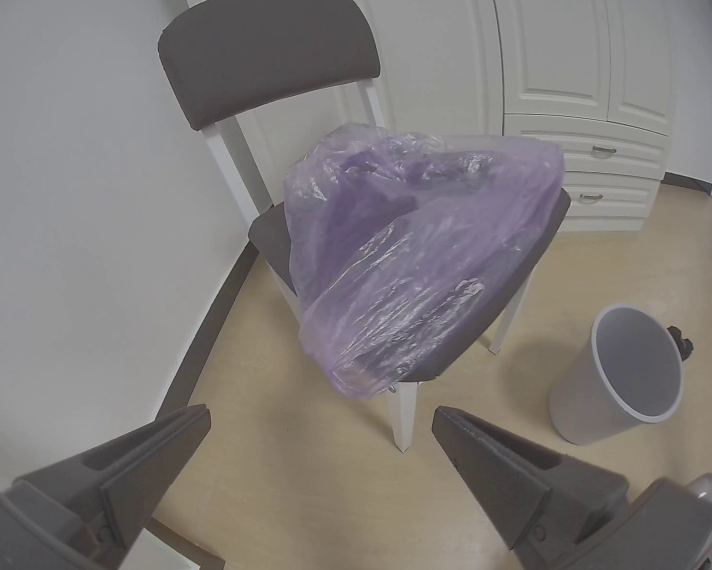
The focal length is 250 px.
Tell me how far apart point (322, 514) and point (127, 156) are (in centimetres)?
100.4

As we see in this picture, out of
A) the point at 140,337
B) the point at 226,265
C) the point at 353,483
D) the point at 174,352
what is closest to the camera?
the point at 353,483

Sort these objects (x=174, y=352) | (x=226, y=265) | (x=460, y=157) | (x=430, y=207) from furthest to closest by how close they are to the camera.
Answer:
(x=226, y=265)
(x=174, y=352)
(x=460, y=157)
(x=430, y=207)

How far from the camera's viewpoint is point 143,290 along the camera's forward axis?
0.520 m

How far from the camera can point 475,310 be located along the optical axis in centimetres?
18.2

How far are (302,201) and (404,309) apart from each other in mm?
188

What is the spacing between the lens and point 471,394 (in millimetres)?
537

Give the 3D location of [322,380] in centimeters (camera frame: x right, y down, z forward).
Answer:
(-8.6, 25.4, 63.4)

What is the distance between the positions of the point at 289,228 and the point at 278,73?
28.5cm

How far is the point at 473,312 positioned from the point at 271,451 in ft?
1.894

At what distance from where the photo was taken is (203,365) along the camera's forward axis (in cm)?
70.6

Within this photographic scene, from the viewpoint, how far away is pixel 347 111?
24.97 inches

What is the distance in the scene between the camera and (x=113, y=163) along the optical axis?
1.355ft

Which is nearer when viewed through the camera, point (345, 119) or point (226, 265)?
point (345, 119)

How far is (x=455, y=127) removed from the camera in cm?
64.5

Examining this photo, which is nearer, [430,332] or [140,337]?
[430,332]

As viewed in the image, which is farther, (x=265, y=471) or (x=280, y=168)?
(x=280, y=168)

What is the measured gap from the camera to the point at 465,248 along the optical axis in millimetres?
175

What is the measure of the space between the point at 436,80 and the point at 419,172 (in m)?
0.478

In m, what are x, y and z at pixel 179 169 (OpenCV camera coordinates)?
(-0.569, -0.389, 0.648)

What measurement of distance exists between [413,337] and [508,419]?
52.2 centimetres

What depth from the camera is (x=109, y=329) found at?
1.350 feet

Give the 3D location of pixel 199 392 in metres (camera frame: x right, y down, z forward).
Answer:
(-0.477, 0.340, 0.640)
